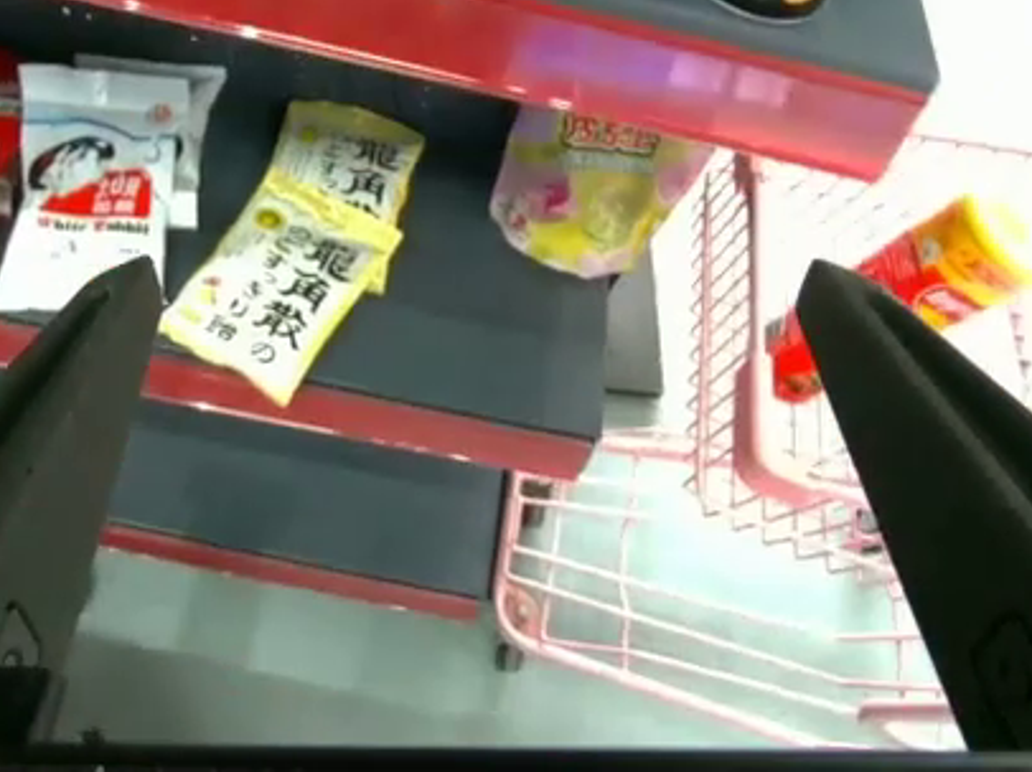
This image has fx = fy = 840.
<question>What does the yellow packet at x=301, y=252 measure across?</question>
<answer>11.9 cm</answer>
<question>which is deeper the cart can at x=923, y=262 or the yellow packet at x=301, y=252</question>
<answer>The yellow packet</answer>
